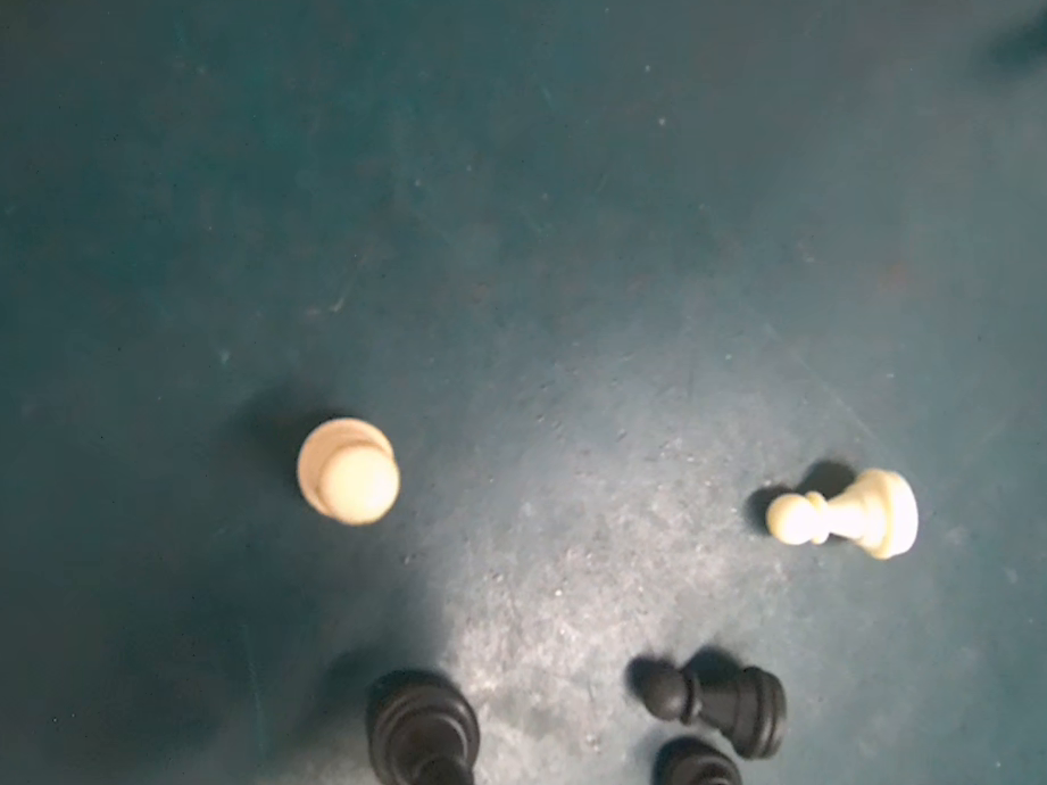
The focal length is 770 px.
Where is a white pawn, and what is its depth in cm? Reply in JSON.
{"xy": [869, 514], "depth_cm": 14.1}
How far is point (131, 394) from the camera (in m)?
0.12
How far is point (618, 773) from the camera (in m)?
0.14
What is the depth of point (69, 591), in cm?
12.0
